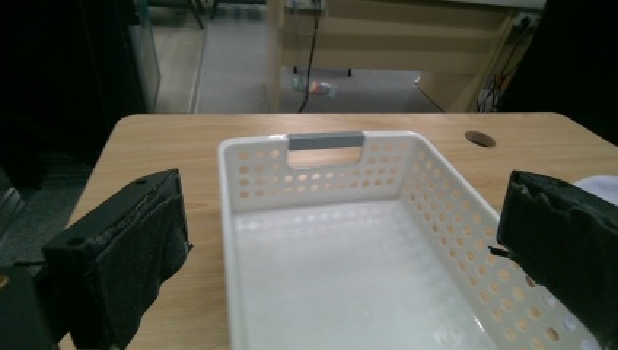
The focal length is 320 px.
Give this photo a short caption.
An empty white plastic basket sits on a wooden table between two dark gripper fingers.
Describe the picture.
A white basket with holes in its sides and a grey handle grip stands on a light wooden table, with black gripper fingers on either side and other furniture and cables in the background.
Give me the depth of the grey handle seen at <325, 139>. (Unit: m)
~0.31m
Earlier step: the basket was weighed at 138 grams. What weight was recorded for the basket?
The basket's recorded weight was 138 grams.
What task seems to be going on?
The gripper seems to be positioned over a basket, perhaps to pick it up or put something in it.
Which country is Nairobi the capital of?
Nairobi is the capital of Kenya.
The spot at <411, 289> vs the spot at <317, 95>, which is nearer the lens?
The spot at <411, 289>
